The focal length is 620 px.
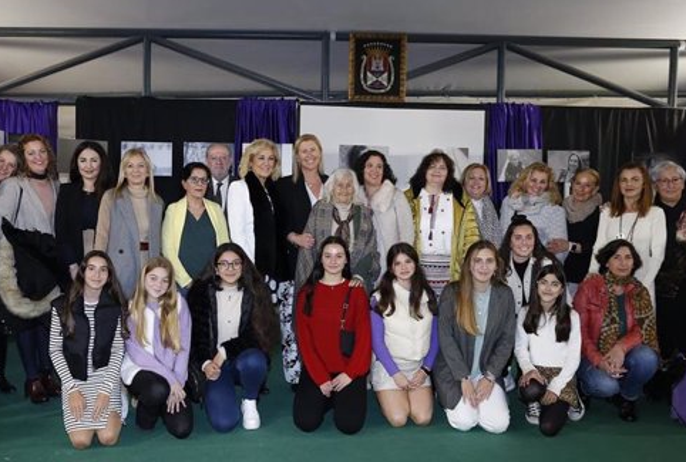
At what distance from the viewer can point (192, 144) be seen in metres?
5.98

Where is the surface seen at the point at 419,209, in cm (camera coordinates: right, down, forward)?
(51, -14, 422)

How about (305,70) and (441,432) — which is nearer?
(441,432)

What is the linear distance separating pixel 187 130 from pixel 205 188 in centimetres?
238

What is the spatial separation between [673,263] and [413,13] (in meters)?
2.86

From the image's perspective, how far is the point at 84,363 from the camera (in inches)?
122

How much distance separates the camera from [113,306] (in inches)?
127

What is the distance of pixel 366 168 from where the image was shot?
13.5ft

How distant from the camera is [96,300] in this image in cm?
325

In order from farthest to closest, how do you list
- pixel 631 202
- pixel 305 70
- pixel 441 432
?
pixel 305 70 → pixel 631 202 → pixel 441 432

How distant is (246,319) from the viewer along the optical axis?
141 inches

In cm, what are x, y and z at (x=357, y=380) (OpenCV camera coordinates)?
(8, 84, 349)

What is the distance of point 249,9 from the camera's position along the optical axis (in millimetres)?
5272

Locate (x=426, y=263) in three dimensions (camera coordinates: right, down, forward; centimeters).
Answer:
(54, 22, 414)

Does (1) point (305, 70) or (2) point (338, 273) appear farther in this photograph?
(1) point (305, 70)

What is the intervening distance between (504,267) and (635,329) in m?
0.88

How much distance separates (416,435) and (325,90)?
367 centimetres

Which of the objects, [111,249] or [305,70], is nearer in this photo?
[111,249]

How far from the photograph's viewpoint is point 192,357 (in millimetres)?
3492

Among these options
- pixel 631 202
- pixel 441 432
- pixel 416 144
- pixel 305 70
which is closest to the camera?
pixel 441 432

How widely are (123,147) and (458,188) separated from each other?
3.34 m

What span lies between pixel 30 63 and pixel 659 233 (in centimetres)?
634

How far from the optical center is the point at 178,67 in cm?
716
